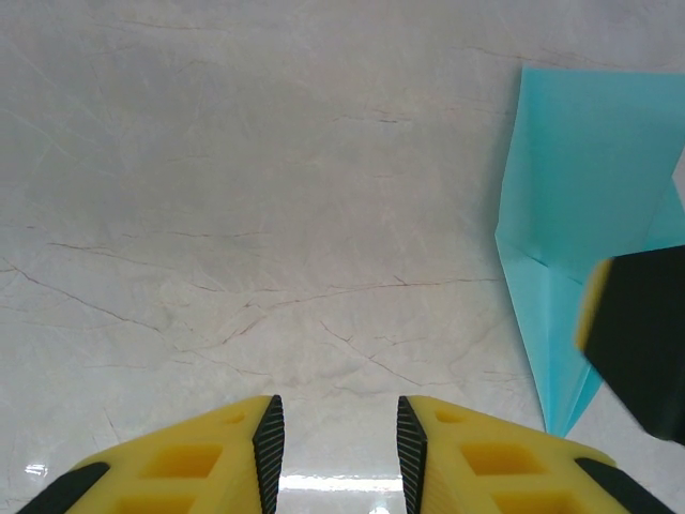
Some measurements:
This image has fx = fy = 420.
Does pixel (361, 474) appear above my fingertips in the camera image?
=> No.
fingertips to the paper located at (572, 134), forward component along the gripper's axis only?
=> 15.9 centimetres.
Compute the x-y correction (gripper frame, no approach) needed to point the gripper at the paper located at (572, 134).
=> 12.4 centimetres to the right; 3.5 centimetres up.
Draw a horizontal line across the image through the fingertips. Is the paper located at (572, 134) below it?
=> No.
